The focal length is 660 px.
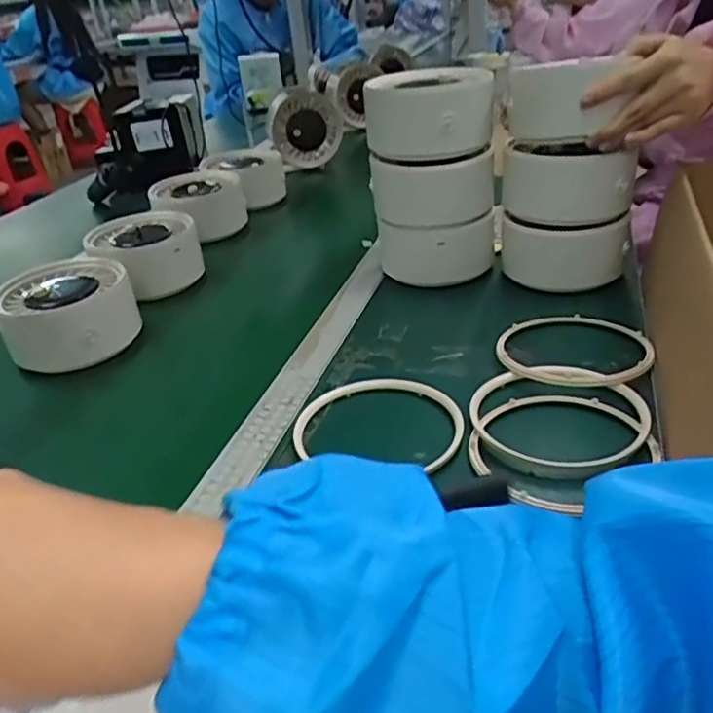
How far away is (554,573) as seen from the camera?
233mm

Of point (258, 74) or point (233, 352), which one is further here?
point (258, 74)

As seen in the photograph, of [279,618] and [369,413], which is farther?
[369,413]

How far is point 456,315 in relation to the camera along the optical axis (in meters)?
0.75

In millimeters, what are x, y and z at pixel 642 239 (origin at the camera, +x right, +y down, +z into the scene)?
(437, -179, 1001)

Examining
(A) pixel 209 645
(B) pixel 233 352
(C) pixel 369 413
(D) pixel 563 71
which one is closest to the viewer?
(A) pixel 209 645

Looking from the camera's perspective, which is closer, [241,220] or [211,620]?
[211,620]

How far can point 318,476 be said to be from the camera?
21.2cm

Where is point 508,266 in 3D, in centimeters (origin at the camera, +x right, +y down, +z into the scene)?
(18.5, -10.9, 79.5)

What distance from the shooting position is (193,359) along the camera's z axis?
2.848 feet

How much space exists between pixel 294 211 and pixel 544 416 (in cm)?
76.6

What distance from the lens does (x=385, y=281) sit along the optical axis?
78.0cm

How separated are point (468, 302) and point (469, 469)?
0.31m

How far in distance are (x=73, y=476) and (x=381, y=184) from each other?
50.1 centimetres

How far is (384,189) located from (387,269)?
0.11m

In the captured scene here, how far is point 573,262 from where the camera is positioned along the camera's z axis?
2.413ft

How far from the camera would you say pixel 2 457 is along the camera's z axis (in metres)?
0.74

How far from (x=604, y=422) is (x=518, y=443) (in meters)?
0.08

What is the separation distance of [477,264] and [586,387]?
0.27 meters

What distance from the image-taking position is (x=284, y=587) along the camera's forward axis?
0.17m

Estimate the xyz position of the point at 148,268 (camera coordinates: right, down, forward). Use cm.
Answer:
(-26.3, -11.2, 82.9)

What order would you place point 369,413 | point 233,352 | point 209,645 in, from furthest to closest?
point 233,352 → point 369,413 → point 209,645

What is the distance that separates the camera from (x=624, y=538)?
0.764 feet
